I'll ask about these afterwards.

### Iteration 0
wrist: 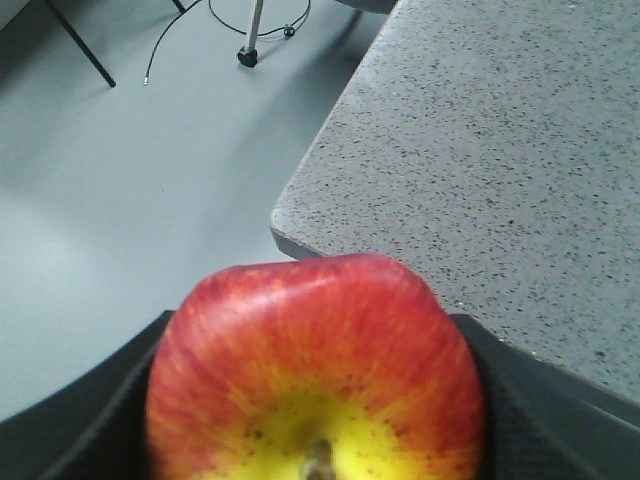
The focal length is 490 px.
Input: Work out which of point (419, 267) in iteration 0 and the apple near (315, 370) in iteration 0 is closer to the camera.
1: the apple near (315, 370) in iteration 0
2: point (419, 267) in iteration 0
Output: 1

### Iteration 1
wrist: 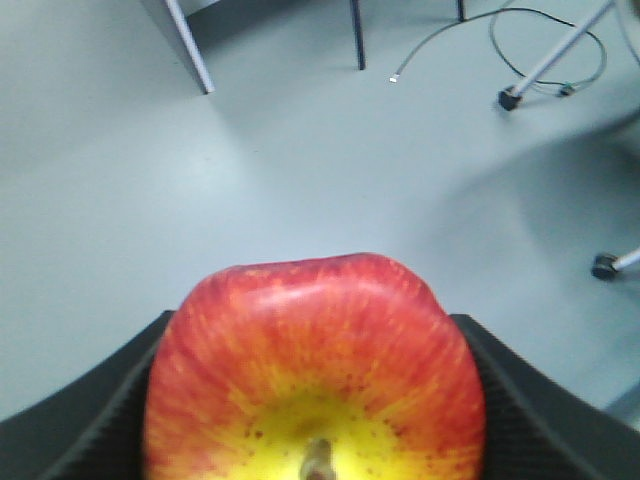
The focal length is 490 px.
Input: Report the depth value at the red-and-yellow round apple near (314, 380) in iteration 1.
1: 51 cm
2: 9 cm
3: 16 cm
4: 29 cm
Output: 2
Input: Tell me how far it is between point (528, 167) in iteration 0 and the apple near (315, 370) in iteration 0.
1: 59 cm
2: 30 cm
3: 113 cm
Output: 2
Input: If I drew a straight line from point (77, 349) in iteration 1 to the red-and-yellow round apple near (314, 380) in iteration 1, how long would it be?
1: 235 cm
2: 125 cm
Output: 2
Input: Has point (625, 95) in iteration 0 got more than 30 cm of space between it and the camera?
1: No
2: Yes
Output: 2
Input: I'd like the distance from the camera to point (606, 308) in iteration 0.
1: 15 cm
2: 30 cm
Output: 2
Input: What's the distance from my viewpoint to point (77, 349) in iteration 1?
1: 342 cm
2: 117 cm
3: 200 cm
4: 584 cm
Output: 2
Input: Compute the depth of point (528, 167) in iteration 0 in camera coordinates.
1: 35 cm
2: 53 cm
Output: 1
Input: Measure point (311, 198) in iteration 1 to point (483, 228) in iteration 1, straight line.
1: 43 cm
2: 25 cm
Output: 1
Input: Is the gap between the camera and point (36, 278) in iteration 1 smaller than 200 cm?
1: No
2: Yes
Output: 2
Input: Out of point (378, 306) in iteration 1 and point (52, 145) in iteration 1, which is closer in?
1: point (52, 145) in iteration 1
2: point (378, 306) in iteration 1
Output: 2
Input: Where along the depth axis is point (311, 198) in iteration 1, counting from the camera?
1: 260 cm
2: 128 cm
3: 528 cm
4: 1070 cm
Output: 2
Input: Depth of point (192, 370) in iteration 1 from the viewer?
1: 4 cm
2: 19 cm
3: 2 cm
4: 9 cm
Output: 4
